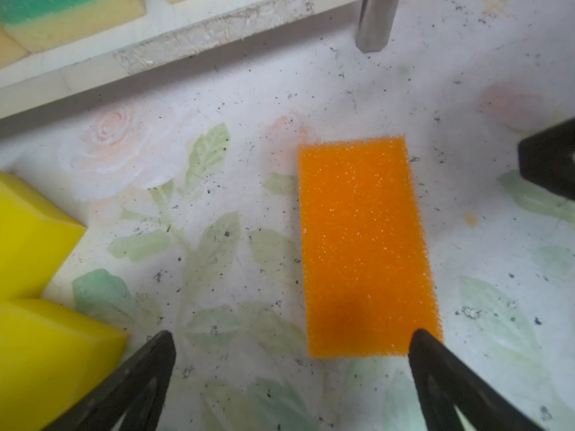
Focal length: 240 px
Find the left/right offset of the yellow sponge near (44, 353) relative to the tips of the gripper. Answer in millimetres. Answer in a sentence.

Lining my fingers up with the yellow sponge near (44, 353) takes a sideways move of 137 millimetres left.

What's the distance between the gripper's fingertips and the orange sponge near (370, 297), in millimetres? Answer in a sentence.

The distance from the fingertips to the orange sponge near (370, 297) is 55 millimetres.

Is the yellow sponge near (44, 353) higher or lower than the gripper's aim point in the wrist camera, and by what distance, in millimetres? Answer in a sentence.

In the eye-in-hand camera, the up/down gap between the gripper's aim and the yellow sponge near (44, 353) is 40 millimetres down.

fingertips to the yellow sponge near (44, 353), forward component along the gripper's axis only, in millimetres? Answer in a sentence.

Counting only the direction the gripper points, the yellow sponge near (44, 353) is ahead of the jaw tips by 26 millimetres.

